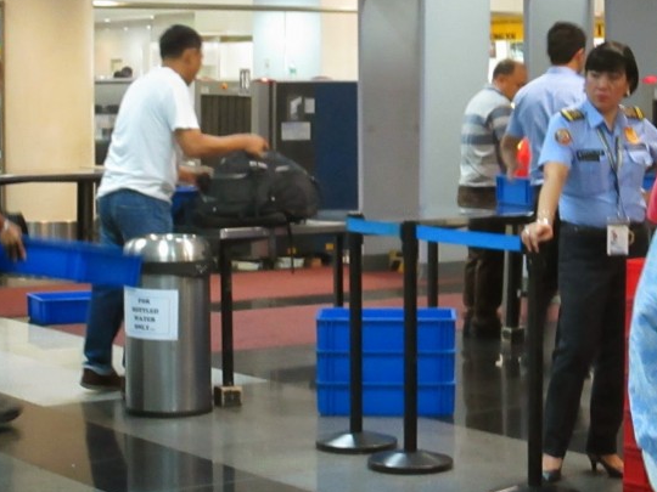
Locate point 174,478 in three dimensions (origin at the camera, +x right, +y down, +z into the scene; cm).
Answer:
(-57, 87, 577)

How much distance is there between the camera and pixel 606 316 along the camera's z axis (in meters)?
5.53

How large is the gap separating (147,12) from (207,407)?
2189cm

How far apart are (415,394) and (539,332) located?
640mm

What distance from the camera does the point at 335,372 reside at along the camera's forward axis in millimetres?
6837

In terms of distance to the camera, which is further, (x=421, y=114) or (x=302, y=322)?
(x=421, y=114)

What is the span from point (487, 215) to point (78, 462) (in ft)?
6.21

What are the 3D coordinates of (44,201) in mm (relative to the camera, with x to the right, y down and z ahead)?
(-2569, -407, 13981)

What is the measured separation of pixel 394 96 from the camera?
12214mm

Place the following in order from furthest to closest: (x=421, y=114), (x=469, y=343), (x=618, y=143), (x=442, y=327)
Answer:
(x=421, y=114) → (x=469, y=343) → (x=442, y=327) → (x=618, y=143)

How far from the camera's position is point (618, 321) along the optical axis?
5546mm

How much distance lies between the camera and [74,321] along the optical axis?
32.8ft

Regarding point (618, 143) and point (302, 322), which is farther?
point (302, 322)

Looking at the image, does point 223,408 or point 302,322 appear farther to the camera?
point 302,322

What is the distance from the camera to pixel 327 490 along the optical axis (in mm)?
5586

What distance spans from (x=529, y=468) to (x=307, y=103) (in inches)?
333

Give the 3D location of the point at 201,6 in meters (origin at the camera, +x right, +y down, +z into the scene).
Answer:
(-1.21, -2.29, 14.79)

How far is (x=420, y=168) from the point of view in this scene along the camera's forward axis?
39.2 ft

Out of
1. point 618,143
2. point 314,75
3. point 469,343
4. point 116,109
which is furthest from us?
point 314,75

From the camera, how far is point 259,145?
7.11 meters

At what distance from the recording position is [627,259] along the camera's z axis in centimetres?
546

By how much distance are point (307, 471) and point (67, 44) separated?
28.0 feet

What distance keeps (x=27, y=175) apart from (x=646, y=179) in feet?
19.1
